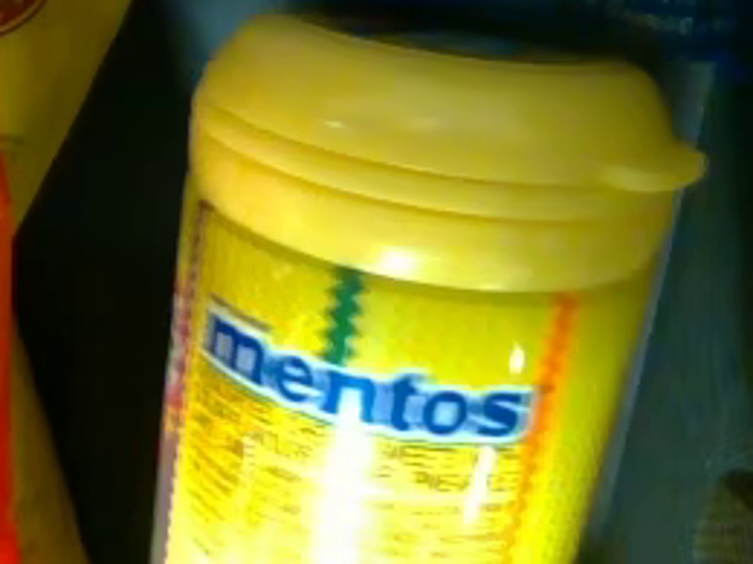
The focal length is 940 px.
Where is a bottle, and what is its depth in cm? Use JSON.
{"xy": [432, 192], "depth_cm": 8.8}
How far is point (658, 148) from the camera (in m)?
0.095
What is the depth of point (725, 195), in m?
0.126
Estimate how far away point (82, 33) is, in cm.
13.4
